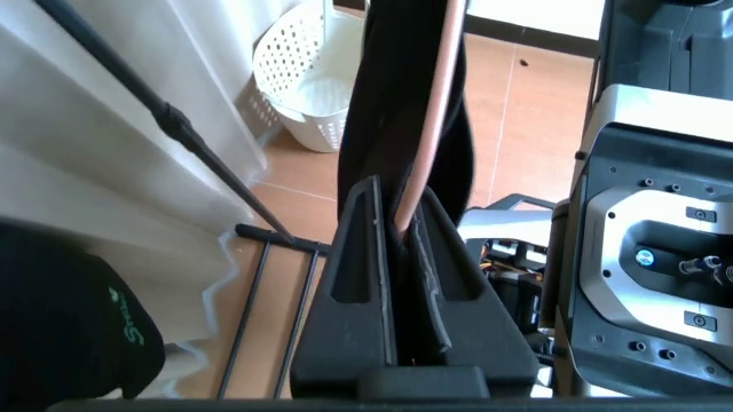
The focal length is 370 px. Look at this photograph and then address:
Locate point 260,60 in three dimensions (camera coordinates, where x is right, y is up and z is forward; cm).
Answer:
(-30.5, 44.2, 111.0)

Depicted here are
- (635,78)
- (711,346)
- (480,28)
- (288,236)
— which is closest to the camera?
(711,346)

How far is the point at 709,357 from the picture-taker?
33.8 cm

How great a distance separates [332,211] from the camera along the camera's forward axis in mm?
1300

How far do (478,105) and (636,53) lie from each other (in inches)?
40.64

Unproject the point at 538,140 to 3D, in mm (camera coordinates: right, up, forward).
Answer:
(653, 246, 1357)

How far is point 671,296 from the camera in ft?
1.145

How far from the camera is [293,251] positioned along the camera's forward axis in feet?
4.118

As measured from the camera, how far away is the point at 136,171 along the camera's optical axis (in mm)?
677

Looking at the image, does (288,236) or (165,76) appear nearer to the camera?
(165,76)

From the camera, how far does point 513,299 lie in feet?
3.216

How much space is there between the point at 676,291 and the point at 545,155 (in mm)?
1076

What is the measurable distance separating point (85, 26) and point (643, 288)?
56.2 cm

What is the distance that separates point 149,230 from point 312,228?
0.594m

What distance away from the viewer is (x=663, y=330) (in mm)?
341

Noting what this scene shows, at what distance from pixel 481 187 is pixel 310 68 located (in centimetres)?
77.0

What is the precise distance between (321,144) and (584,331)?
1038 millimetres

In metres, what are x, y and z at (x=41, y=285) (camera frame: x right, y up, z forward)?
(-0.357, -0.088, 0.409)

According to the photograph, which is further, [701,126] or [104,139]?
[104,139]

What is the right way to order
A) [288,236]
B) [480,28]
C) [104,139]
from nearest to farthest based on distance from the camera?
[104,139]
[288,236]
[480,28]

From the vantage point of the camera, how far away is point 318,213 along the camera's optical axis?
1.302 metres

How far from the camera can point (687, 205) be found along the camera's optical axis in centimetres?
37.3

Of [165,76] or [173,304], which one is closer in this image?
[165,76]
